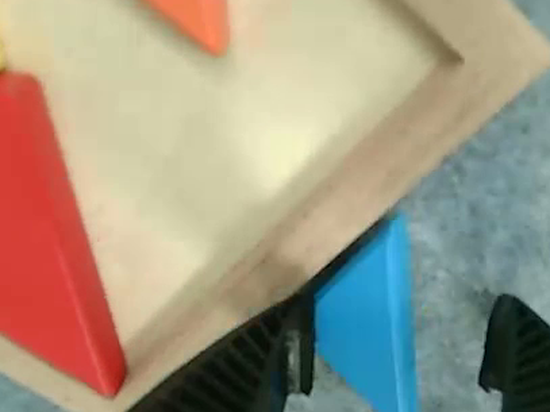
Operator: depth of the spot at pixel (81, 393) relative to the blue triangle located at (370, 327), how much more
(A) 4.1 cm (B) 2.1 cm (C) 8.1 cm
Robot: B
Operator: What is the direct line distance between the blue triangle located at (370, 327) and the spot at pixel (342, 234) in cm?
Robot: 2.1 cm
Operator: Find the depth of the spot at pixel (342, 234).
(A) 10.9 cm (B) 16.2 cm (C) 24.2 cm
Robot: A
Operator: The spot at pixel (349, 119) — depth?
(A) 2.7 cm (B) 5.2 cm (C) 10.4 cm (D) 1.3 cm
Robot: C
Operator: camera to the spot at pixel (270, 300) distance pls
(A) 18.0 cm (B) 11.9 cm
Robot: B
Operator: How far away from the viewer does the spot at pixel (229, 131) sit?
(A) 20.2 cm (B) 10.8 cm
Robot: B
Operator: Q: distance between the spot at pixel (293, 359) and the spot at pixel (349, 119)?
(A) 6.5 cm (B) 4.5 cm
Robot: B
